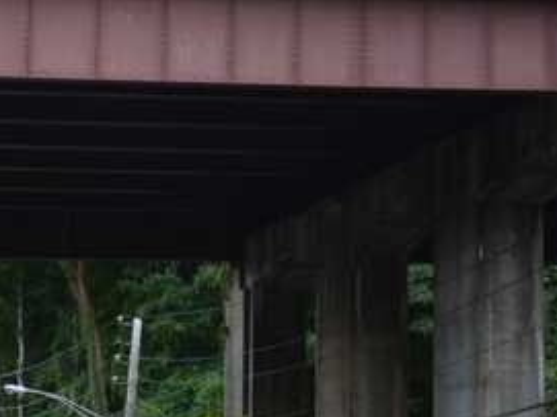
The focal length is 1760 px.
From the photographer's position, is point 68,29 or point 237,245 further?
point 237,245

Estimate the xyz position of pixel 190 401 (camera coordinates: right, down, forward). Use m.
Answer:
(-2.93, 6.41, 58.33)

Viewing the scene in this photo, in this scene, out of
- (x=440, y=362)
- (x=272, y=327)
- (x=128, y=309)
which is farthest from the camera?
(x=128, y=309)

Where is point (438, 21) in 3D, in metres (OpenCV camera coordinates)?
(2.51, -2.93, 27.99)

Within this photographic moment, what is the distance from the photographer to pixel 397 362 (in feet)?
121

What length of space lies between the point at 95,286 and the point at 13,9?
117 feet

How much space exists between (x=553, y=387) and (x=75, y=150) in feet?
51.7

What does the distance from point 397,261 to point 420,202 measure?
400cm

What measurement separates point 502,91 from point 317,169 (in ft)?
25.5

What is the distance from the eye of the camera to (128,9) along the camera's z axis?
27249 millimetres

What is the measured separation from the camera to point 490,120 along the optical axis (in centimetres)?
3087

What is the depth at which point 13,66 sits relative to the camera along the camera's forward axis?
26.6 metres

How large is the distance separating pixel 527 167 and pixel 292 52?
482 cm

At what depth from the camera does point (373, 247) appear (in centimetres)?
3635

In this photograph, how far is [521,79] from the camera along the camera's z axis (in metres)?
28.1

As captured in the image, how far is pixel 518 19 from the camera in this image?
2823 centimetres

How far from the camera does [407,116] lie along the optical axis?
31.8 m

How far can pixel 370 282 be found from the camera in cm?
3683

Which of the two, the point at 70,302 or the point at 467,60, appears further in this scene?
the point at 70,302

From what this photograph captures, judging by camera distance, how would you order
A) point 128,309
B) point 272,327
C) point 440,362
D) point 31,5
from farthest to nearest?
point 128,309, point 272,327, point 440,362, point 31,5

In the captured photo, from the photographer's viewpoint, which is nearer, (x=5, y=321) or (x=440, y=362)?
(x=440, y=362)

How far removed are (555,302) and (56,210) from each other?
668 inches

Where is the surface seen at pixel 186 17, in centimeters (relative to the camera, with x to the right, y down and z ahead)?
(-144, -296, 2738)
